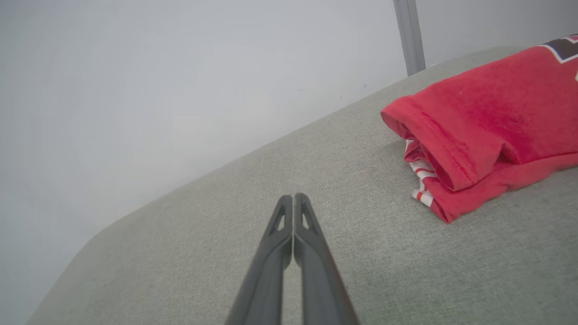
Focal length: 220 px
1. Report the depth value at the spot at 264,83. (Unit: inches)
21.6 inches
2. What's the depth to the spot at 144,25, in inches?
17.9 inches
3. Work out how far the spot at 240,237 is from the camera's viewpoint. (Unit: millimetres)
268 millimetres
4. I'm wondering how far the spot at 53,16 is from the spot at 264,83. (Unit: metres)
0.433 metres
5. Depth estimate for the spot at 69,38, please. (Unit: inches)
17.3 inches
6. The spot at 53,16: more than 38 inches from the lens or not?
no
